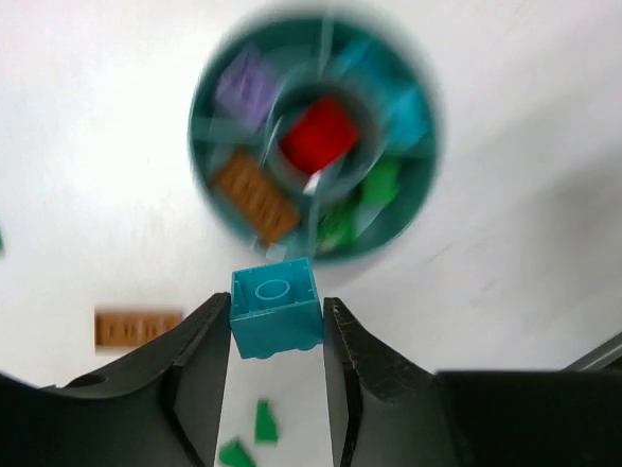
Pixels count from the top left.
<question>Work out how far the teal brick at pixel [273, 301] is from the camera's viewpoint. Roughly is fine. Write numbers in words.</question>
<answer>Fifteen centimetres</answer>
